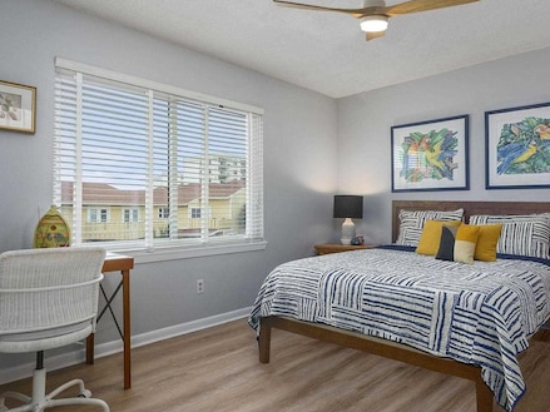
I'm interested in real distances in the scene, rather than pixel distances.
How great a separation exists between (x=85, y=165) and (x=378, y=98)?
11.1 feet

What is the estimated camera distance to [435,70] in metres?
4.22

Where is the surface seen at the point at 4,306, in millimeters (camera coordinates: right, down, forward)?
(-1196, 444, 1813)

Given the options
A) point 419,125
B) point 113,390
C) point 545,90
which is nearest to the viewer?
point 113,390

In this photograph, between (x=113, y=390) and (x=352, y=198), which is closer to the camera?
(x=113, y=390)

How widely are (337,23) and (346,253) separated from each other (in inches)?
76.8

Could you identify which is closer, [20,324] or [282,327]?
[20,324]

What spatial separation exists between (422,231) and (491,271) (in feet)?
3.81

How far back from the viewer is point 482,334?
1982 mm

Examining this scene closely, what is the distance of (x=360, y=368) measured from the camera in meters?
2.78

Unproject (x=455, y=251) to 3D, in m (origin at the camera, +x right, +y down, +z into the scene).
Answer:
(1.44, 0.36, 3.16)

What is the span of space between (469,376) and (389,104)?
3473 mm

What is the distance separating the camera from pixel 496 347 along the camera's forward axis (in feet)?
6.32

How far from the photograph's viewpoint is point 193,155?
373 cm

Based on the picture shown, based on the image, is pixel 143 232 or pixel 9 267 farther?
pixel 143 232

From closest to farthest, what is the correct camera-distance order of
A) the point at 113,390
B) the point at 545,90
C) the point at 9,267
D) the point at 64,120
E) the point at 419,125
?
the point at 9,267, the point at 113,390, the point at 64,120, the point at 545,90, the point at 419,125

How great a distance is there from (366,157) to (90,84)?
3.19 meters

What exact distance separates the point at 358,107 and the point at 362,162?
27.8 inches

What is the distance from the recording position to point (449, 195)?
4.29 meters

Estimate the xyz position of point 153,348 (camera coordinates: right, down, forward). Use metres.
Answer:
(-0.96, 1.13, 3.20)

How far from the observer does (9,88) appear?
2632 mm

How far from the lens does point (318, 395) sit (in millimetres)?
2402

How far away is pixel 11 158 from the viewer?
8.75 ft
